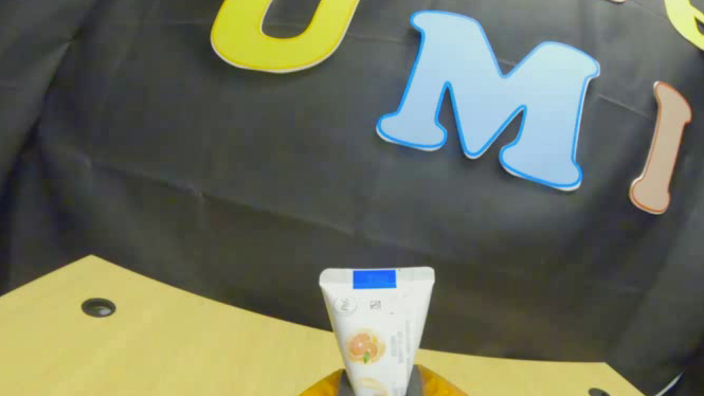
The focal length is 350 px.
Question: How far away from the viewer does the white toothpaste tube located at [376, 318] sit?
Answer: 10.5 centimeters

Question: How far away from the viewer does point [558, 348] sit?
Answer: 60.7 centimeters

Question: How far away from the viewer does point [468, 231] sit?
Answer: 55.9 centimeters

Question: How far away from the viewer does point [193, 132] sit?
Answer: 53.4 centimeters

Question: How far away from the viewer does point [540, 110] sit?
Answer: 50.5 centimeters

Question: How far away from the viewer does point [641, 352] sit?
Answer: 58.9 centimeters

